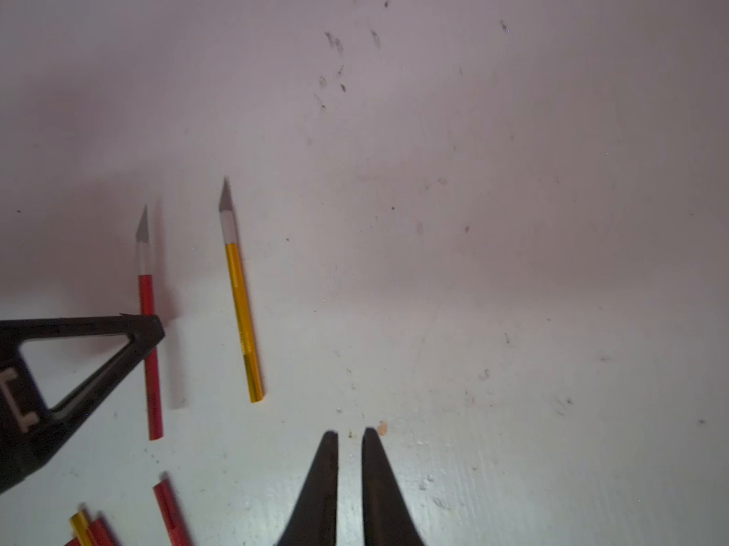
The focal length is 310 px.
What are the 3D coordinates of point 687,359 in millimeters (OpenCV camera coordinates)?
(160, 40, 159)

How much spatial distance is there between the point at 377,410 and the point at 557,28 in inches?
9.07

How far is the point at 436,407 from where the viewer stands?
0.576ft

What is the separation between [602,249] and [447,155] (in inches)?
3.74

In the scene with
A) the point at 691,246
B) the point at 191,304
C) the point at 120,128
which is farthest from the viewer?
the point at 120,128

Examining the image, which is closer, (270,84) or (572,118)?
(572,118)

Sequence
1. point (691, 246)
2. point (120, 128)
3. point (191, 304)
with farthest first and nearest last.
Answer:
point (120, 128)
point (191, 304)
point (691, 246)

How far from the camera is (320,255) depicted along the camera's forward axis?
19.3 centimetres

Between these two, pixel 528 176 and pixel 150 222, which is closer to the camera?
pixel 528 176

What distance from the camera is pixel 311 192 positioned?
197 mm

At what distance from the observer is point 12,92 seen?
247mm

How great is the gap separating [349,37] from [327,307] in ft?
0.542

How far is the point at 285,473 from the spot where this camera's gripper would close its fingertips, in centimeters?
12.1

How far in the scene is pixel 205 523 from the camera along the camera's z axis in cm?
19.3

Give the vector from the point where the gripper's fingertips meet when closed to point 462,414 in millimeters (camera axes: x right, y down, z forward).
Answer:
(58, 23, 78)

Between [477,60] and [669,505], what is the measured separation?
24.0 cm

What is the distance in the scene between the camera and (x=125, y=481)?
0.205 meters

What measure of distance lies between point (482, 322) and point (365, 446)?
0.114 meters

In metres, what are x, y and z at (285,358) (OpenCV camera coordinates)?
(-0.051, 0.050, 0.192)

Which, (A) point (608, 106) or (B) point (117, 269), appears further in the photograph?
(B) point (117, 269)

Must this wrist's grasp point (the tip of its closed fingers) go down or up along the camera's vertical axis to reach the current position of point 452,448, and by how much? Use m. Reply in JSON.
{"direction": "down", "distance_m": 0.041}

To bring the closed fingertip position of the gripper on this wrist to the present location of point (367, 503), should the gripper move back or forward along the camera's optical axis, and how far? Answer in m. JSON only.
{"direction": "back", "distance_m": 0.024}

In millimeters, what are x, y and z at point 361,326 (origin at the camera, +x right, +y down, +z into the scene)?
(-3, 30, 186)

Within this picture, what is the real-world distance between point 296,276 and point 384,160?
0.288 ft

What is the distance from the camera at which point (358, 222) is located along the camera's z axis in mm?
191

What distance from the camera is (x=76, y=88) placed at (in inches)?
9.27

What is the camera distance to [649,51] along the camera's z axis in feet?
0.561
